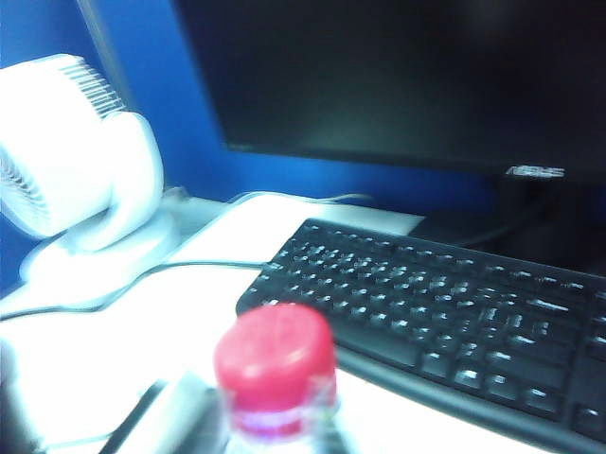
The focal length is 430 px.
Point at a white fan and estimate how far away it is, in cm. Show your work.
Location: (80, 165)
Edge pixels: (51, 56), (107, 293)
Apparent size = sqrt((107 - 51)**2 + (293 - 56)**2) = 244 px
Actual size ~ 31.0 cm
Distance from the camera = focal length * actual size / apparent size = 430 * 31.0 / 244 = 54.6 cm
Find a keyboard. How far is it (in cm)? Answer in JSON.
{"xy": [490, 340], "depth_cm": 32.9}
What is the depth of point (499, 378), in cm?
30.6
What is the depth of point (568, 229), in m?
0.360
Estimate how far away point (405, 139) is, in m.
0.347
